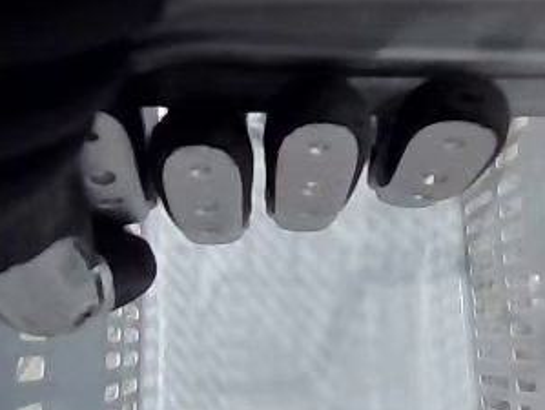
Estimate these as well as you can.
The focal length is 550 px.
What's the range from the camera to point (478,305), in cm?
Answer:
Somewhere near 35.9 cm.
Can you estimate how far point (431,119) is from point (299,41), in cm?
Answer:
It comes to 2.1 cm.
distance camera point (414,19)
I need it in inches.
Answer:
Roughly 2.9 in from the viewpoint.
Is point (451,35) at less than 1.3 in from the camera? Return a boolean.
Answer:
False
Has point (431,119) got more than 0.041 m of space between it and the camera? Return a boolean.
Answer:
True
